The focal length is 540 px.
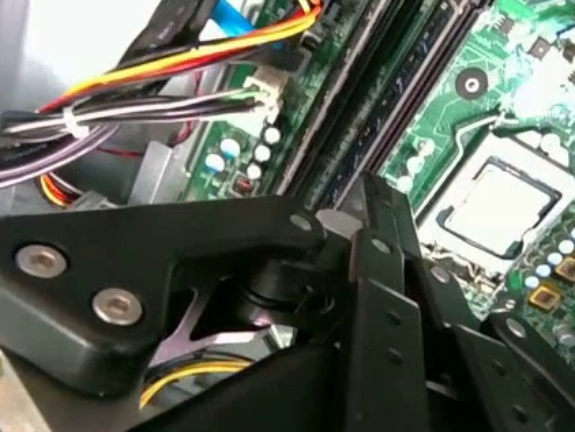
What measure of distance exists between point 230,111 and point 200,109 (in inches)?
0.45

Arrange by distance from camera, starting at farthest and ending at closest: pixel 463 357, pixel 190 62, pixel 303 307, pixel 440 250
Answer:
pixel 440 250 → pixel 190 62 → pixel 303 307 → pixel 463 357

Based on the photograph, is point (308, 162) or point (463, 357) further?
point (308, 162)

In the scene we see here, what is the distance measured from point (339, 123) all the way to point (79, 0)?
11.6 centimetres

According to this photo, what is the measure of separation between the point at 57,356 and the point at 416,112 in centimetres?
16.2

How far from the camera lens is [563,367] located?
111 mm

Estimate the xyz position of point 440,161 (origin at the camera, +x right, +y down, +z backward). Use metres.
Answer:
(0.062, -0.022, -0.214)

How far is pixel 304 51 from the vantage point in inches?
7.10

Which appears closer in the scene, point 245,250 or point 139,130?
point 245,250

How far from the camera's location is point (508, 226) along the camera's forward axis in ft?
0.713

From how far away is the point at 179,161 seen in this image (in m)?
0.244

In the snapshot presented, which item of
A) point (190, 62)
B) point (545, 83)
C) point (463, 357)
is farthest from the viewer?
point (545, 83)

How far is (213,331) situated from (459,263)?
153mm

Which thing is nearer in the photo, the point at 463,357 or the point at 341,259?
the point at 463,357

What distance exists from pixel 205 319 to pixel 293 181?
4.62 inches

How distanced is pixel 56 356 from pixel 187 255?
0.027 m

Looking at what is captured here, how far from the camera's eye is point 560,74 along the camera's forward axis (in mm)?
190

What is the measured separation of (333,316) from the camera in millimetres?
114

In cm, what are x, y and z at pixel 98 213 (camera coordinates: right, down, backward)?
(-3.1, 0.0, -9.3)

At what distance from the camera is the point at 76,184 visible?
0.264m

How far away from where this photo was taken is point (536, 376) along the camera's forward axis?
0.106m

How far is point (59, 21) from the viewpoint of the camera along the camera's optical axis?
0.232m

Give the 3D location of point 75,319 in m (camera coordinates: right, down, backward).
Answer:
(-0.027, 0.013, -0.071)
